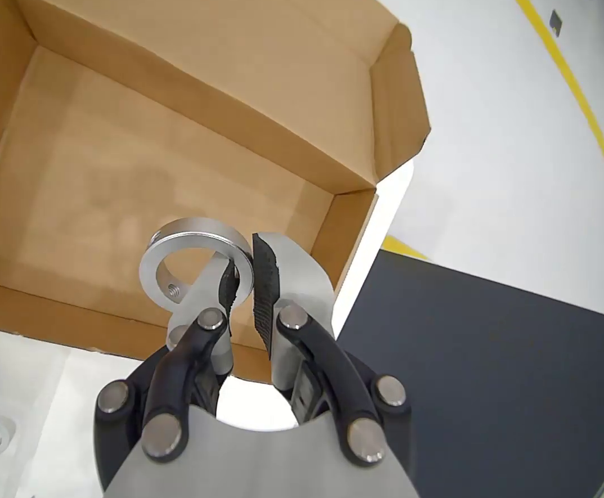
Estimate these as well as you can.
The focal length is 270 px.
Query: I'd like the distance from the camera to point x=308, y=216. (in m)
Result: I'd say 0.312 m.
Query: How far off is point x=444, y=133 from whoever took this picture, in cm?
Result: The camera is 136.6 cm from point x=444, y=133.
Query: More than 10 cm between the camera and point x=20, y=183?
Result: Yep
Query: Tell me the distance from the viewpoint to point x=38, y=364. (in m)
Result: Its depth is about 0.217 m.
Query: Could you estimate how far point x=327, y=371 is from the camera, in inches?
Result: 2.9 in.
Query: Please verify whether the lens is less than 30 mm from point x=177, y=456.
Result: Nope
